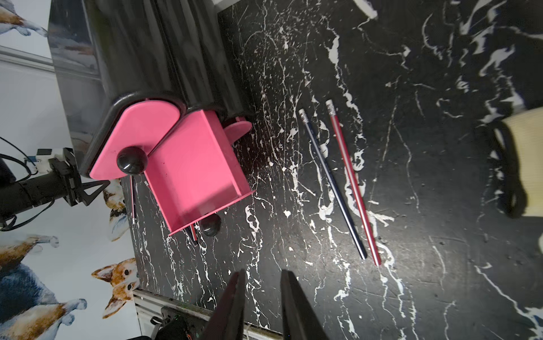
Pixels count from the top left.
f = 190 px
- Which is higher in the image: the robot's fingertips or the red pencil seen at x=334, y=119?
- The red pencil seen at x=334, y=119.
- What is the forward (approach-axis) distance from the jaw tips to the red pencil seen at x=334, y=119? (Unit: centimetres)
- 16.8 centimetres.
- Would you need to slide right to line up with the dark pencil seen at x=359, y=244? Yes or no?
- Yes.
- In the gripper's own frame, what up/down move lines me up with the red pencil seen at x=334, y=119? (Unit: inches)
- 1.5 inches up.
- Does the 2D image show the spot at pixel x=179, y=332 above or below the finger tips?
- Below.
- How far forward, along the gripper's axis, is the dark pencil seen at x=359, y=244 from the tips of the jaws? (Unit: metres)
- 0.105 metres.
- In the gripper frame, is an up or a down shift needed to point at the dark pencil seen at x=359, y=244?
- Down.
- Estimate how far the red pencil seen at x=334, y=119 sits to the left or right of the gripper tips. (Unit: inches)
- 3.3 inches to the right.
